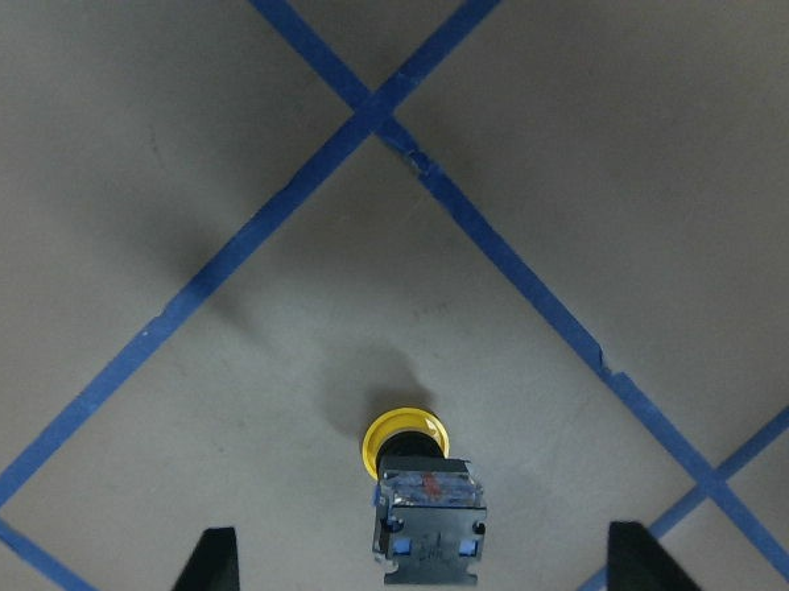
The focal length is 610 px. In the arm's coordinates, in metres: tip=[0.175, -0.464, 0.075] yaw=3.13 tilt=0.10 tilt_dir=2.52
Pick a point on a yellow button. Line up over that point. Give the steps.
Yellow button: pixel (399, 418)
Spot straight below the gripper: (392, 448)
Offset right in the picture ≈ 0.006 m
Offset up in the picture ≈ 0.000 m
Picture right, in the arm's axes = (cos(yaw), sin(yaw)) = (cos(3.13), sin(3.13)) = (-1.000, 0.012)
Picture up, in the arm's axes = (-sin(yaw), cos(yaw)) = (-0.012, -1.000)
Move = offset right × picture right + offset up × picture up = 0.006 × (-1.000, 0.012) + 0.000 × (-0.012, -1.000) = (-0.006, 0.000) m
Target = tip + move = (0.175, -0.464) + (-0.006, 0.000) = (0.169, -0.464) m
Length of the move = √((-0.006)² + 0.000²) = 0.006 m
Lined up before moving (within 0.02 m)? 0.006 < 0.02, so yes
